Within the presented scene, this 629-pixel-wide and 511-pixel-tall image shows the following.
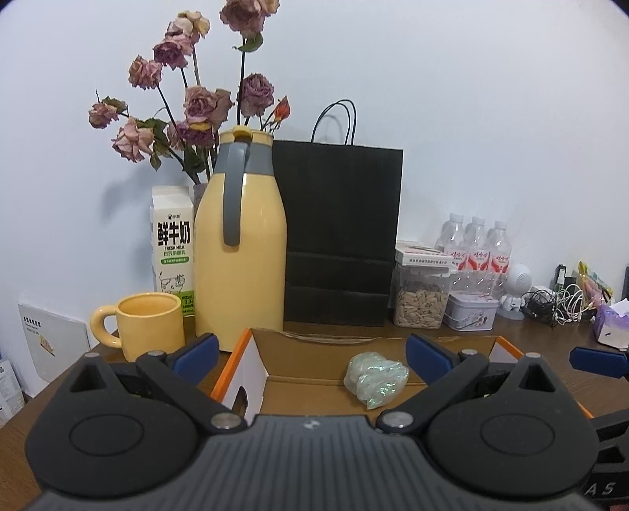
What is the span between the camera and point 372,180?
492 mm

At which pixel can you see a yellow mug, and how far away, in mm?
[148, 322], 312 mm

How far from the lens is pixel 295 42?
0.533 metres

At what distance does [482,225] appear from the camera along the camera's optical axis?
1.928 ft

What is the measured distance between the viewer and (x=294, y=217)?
518 mm

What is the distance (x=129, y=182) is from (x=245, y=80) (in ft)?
1.365

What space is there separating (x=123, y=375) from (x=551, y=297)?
2.693 ft

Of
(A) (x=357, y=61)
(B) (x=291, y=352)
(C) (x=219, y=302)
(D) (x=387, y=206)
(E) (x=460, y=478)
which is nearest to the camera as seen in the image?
(E) (x=460, y=478)

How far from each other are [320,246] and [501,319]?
1.533ft

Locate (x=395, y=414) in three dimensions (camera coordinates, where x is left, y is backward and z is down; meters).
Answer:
(-0.020, -0.062, 0.036)

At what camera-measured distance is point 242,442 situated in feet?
0.169

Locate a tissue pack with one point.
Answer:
(611, 322)

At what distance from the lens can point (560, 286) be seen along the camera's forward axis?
1.962 ft

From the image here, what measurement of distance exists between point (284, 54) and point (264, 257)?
48.7cm

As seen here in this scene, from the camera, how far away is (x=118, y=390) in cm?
6.4

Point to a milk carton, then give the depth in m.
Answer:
[173,252], 0.461 m

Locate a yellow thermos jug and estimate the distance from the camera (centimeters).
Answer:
(240, 244), 36.6 centimeters

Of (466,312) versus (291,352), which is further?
(466,312)

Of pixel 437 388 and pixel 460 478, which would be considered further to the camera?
pixel 437 388

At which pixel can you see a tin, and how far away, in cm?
(472, 313), 51.4 cm

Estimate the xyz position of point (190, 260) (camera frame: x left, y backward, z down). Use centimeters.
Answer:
(21.2, -47.8, -0.5)

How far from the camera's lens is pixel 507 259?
1.890 feet

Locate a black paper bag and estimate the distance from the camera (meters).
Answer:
(338, 236), 0.516 meters
